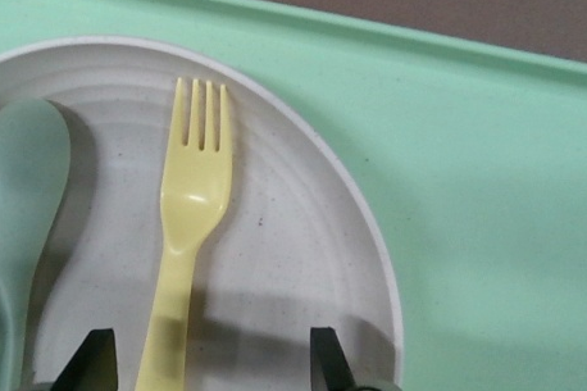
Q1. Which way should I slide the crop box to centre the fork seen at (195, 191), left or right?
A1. left

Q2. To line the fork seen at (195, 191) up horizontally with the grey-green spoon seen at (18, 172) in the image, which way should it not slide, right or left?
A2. right

